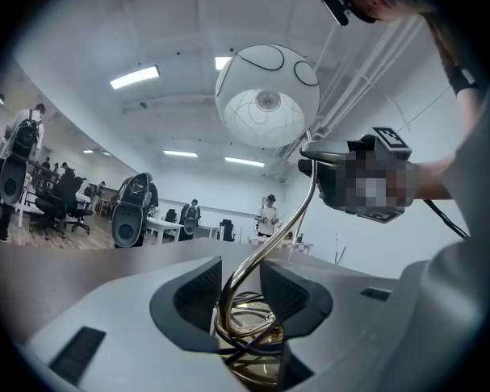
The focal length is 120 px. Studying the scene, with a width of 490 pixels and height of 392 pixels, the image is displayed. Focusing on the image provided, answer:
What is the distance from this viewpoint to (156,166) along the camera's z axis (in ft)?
15.143

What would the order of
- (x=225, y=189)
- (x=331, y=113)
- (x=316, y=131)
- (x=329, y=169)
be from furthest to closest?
1. (x=225, y=189)
2. (x=316, y=131)
3. (x=331, y=113)
4. (x=329, y=169)

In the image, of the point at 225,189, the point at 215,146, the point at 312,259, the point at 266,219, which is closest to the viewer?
the point at 312,259

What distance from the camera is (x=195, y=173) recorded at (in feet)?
15.989

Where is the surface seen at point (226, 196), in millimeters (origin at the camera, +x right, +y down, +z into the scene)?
(-739, 48, 4798)

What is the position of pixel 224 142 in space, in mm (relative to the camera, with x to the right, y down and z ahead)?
(-676, -1745, 3726)

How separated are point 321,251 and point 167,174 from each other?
6012 millimetres

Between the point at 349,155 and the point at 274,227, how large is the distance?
2.819 meters

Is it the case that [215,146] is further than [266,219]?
Yes

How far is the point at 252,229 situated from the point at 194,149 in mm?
3774

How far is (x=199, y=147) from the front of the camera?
13.325 feet

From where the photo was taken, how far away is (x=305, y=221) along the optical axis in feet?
10.273

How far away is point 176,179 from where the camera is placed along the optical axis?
15.553 feet

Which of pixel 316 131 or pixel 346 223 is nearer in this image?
pixel 346 223

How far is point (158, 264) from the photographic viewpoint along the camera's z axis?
281 mm

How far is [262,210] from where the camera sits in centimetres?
299.2

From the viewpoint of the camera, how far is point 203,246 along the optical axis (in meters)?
0.663

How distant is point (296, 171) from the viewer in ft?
13.661

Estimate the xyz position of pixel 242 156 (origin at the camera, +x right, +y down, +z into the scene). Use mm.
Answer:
(-87, -1436, 4332)

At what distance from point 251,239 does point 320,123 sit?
7.901ft

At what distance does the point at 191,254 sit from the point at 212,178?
4671 millimetres

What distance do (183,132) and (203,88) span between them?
163.0 cm

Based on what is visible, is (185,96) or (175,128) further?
(175,128)
